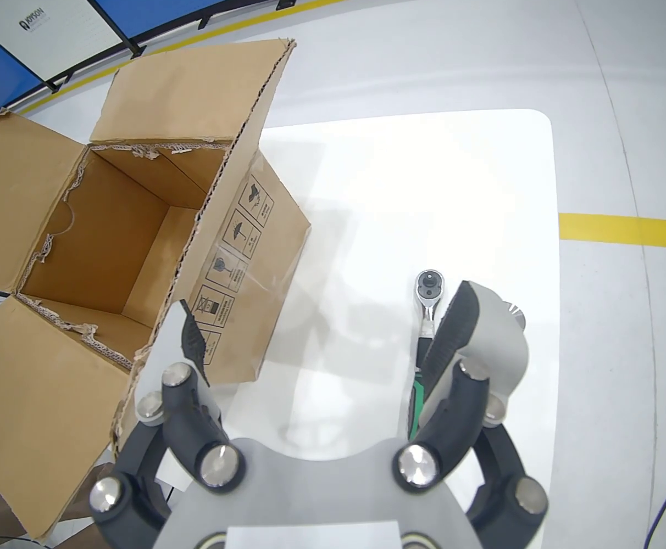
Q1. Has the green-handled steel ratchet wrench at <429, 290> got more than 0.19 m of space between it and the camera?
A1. yes

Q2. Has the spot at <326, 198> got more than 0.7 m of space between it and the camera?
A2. no

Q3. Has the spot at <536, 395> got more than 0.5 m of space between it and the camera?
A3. no

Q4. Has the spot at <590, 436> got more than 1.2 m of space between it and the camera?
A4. no

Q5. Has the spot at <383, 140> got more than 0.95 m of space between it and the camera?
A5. no

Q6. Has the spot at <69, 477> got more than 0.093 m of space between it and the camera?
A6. yes

